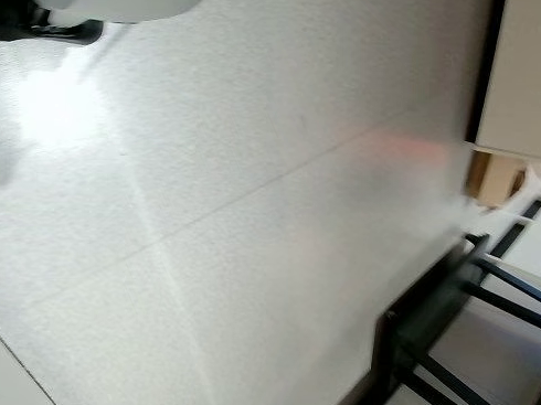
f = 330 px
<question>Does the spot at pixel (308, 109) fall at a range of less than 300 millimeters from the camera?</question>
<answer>No</answer>
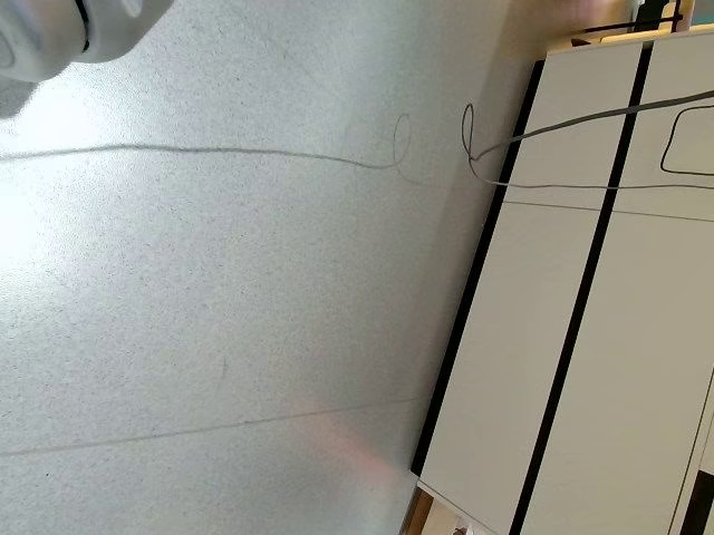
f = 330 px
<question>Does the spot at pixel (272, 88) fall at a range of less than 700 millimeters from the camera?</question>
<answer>Yes</answer>
